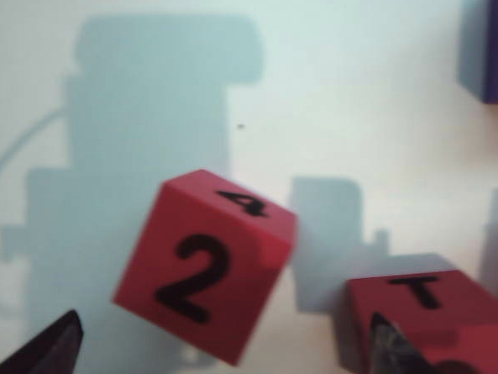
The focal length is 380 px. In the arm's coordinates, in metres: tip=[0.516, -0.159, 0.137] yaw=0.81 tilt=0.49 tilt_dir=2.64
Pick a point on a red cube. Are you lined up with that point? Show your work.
Red cube: at (204, 266)
Going straight down, the gripper lands at: (248, 279)
Gap right in the picture ~ -0.015 m
Gap up in the picture ~ 0.005 m
Picture right, in the arm's axes = (cos(yaw), sin(yaw)) = (cos(0.81), sin(0.81)) = (0.689, 0.724)
Picture up, in the arm's axes = (-sin(yaw), cos(yaw)) = (-0.724, 0.689)
Move = gap right * picture right + gap up * picture up = -0.015 * (0.689, 0.724) + 0.005 * (-0.724, 0.689) = (-0.014, -0.007) m
New position = tip + move = (0.516, -0.159) + (-0.014, -0.007) = (0.502, -0.166) m
Distance to move = sqrt((-0.014)**2 + (-0.007)**2) = 0.016 m
Lined up (within 0.02 m)? 0.016 < 0.02, so yes
